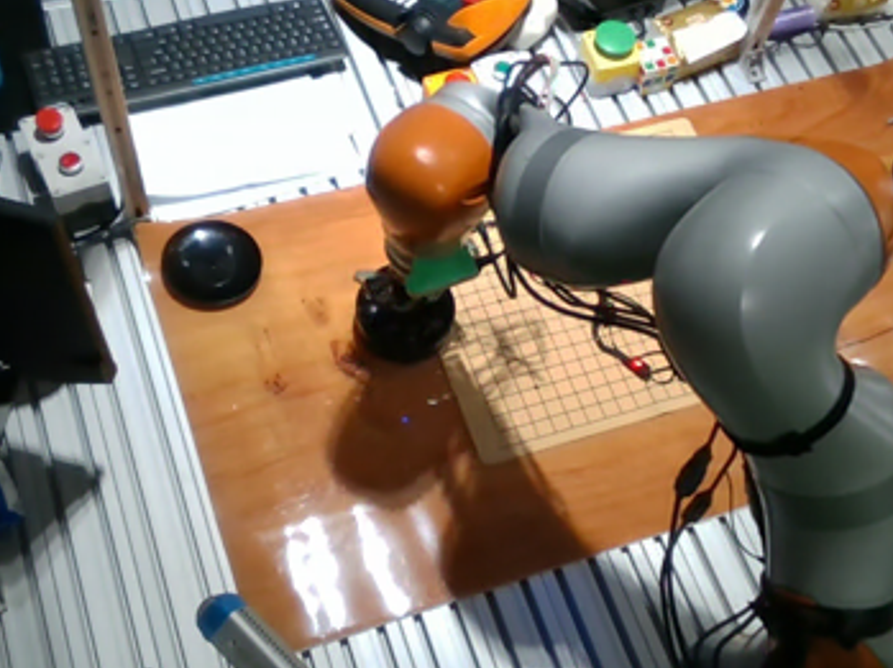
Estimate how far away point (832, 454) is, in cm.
86.8
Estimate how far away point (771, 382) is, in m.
0.81
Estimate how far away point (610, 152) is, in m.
0.94
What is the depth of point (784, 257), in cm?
79.0
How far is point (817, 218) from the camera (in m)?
0.81
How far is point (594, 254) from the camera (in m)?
0.94
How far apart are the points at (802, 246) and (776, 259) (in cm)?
2.2
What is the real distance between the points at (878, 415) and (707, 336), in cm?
16.7
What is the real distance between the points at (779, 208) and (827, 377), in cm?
12.7
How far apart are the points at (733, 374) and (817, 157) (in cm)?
17.4
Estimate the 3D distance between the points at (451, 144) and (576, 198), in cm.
18.5
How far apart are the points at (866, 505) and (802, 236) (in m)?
0.23
